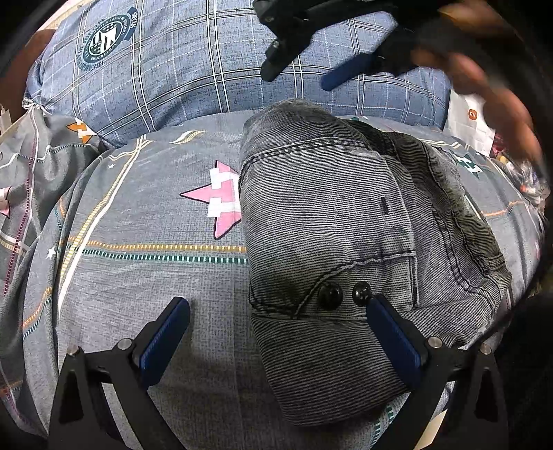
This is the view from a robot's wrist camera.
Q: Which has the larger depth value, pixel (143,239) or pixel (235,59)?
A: Pixel (235,59)
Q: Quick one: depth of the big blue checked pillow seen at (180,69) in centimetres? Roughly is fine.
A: 27 cm
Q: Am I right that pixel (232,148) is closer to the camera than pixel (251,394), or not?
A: No
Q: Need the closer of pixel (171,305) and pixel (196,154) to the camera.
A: Pixel (171,305)
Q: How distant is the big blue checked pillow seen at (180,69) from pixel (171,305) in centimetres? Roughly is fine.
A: 40 cm
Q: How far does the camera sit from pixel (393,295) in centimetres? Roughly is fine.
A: 11 cm
